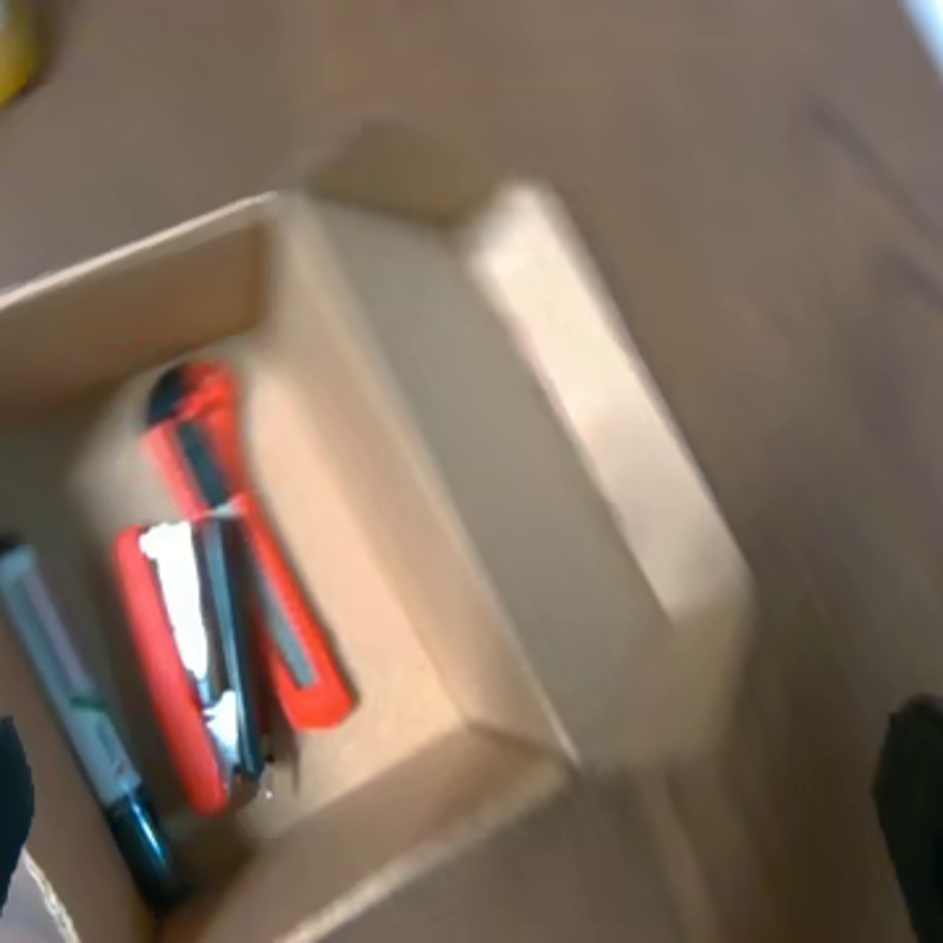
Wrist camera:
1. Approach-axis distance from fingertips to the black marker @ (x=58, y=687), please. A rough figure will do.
17 centimetres
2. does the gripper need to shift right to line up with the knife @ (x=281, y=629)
no
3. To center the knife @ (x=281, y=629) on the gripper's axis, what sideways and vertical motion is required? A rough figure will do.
6 centimetres to the left, 12 centimetres down
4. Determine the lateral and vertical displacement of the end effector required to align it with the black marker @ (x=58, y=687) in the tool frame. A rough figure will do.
13 centimetres to the left, 12 centimetres down
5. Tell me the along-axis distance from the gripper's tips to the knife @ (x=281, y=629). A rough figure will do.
20 centimetres
